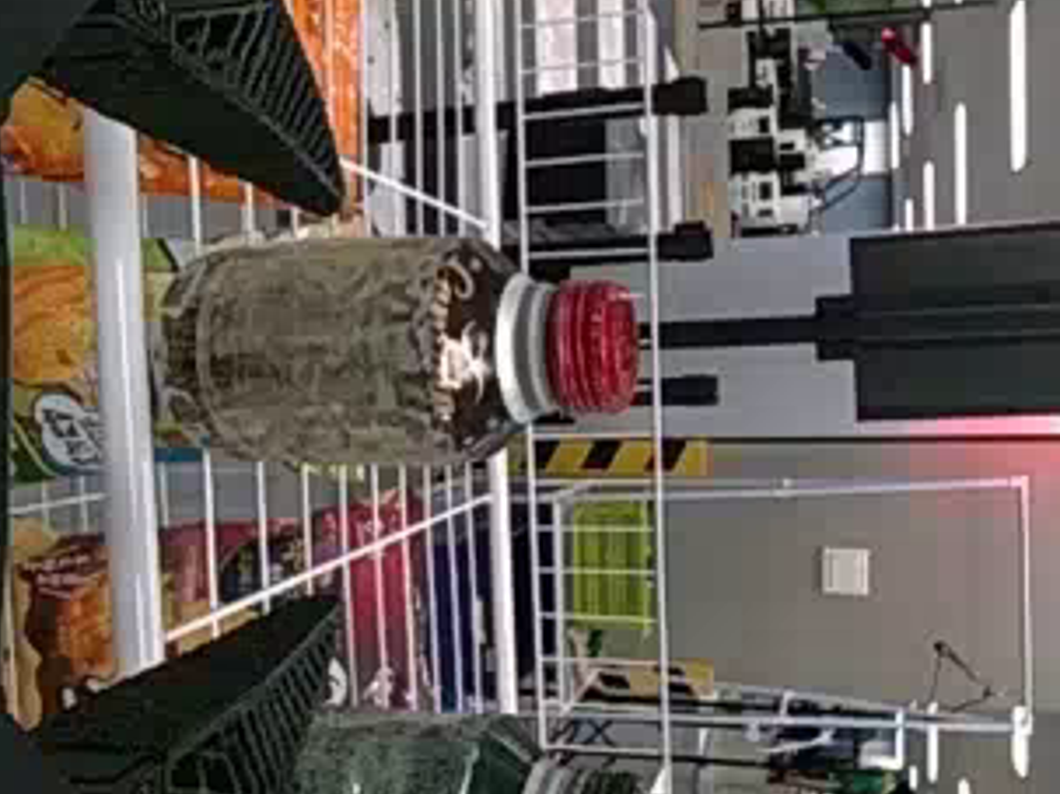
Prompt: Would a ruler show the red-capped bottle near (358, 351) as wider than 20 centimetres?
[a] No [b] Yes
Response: a

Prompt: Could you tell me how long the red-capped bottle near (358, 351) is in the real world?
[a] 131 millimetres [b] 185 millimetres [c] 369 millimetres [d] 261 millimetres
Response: a

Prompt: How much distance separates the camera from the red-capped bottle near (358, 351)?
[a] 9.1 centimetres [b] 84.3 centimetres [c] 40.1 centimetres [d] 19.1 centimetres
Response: d

